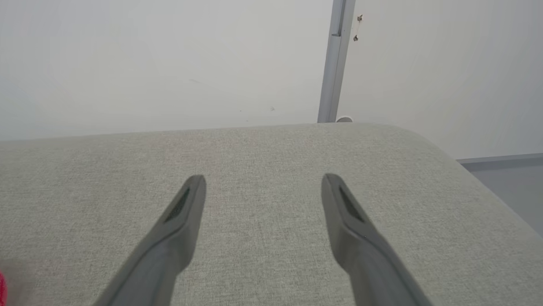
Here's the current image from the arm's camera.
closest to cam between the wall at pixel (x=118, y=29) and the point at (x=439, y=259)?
point at (x=439, y=259)

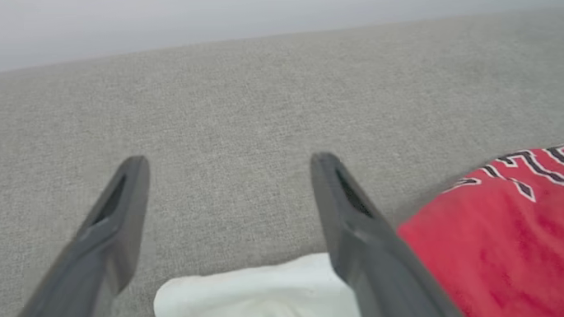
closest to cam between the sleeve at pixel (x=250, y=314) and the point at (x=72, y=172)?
sleeve at pixel (x=250, y=314)

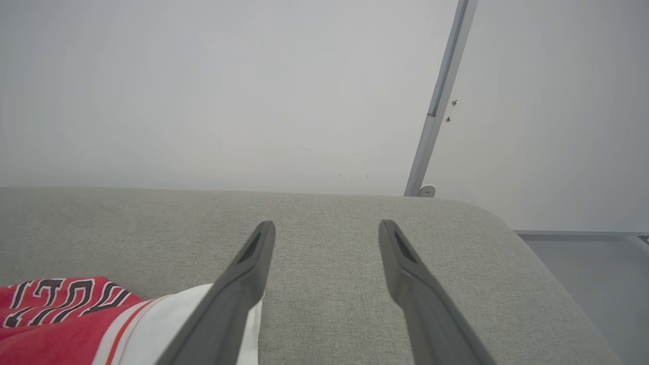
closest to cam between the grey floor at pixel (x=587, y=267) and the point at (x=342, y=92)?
point at (x=342, y=92)

